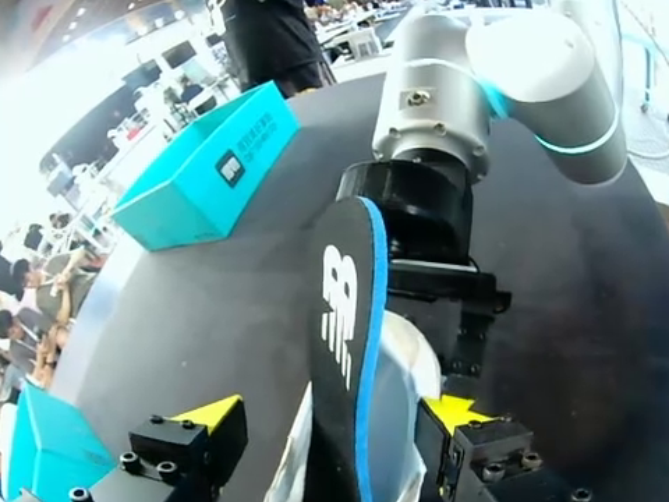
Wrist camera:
The spot at pixel (x=167, y=285) is more remote from the camera than the spot at pixel (x=265, y=485) by 27.2cm.
Comparing the spot at pixel (x=232, y=63) and the spot at pixel (x=81, y=237), the more distant object is the spot at pixel (x=81, y=237).
The camera sees the spot at pixel (x=138, y=71) at a depth of 404.7cm.
In this image, the depth of the spot at pixel (x=204, y=405) is roughly 27.7cm.
Taking depth into account, the spot at pixel (x=204, y=405) and the spot at pixel (x=138, y=71) are 649.6cm apart.
In this image, the depth of the spot at pixel (x=180, y=239) is roughly 51.1cm.
